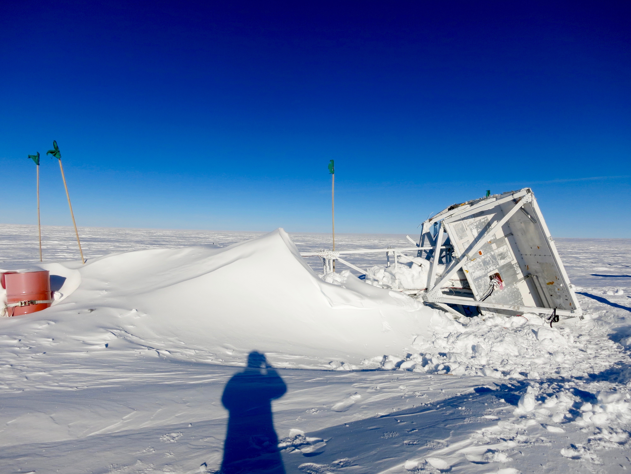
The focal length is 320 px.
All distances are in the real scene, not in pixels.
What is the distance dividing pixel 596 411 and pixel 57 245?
1355 inches

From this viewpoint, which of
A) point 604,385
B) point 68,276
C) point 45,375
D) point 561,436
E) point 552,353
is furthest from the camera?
point 68,276

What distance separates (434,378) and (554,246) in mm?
4230

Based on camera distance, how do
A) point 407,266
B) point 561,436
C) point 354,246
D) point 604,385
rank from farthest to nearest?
point 354,246 > point 407,266 > point 604,385 > point 561,436

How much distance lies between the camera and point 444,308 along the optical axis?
25.7 feet

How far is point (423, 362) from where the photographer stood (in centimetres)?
476

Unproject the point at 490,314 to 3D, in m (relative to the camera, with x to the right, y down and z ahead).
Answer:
(3.93, 1.74, 7.23)

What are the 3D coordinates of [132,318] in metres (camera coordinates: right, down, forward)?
(-2.74, 1.22, 4.81)

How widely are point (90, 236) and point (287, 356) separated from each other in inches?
2092

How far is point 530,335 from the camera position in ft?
18.5

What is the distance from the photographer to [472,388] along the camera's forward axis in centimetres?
357

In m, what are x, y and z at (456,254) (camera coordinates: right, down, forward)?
(3.15, 0.39, 7.17)

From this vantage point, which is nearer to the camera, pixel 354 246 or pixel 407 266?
pixel 407 266

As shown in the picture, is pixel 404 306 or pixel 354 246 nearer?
pixel 404 306

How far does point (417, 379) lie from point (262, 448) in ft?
7.26

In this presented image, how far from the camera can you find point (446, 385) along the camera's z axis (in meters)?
3.62

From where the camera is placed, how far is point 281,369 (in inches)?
155

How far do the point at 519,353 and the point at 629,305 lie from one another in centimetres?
576

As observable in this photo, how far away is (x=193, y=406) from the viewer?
2725 millimetres

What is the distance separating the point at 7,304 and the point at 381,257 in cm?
2259

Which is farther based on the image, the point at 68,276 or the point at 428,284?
the point at 428,284

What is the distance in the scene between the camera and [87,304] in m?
5.20

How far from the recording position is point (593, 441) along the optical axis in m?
2.55
